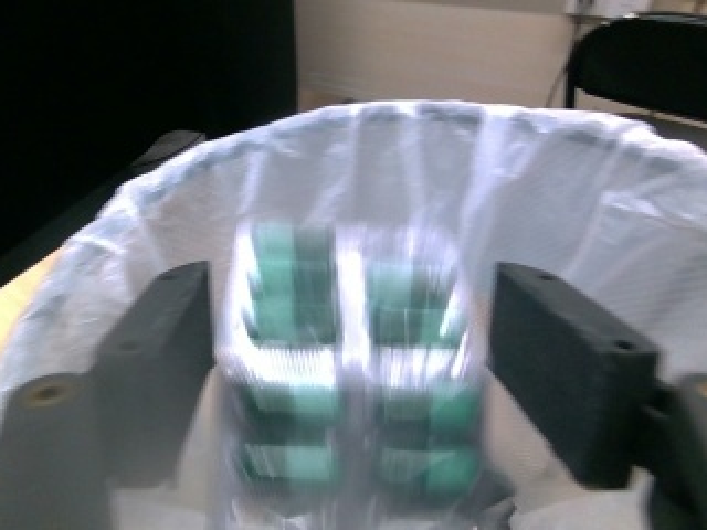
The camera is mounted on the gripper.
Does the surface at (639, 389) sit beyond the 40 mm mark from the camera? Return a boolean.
true
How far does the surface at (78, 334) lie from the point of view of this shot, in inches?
about 5.5 in
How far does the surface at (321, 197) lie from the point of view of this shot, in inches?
about 9.1 in
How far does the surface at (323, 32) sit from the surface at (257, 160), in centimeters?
about 187.5 cm
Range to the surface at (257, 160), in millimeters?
about 210 mm
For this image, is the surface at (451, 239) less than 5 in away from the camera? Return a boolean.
false
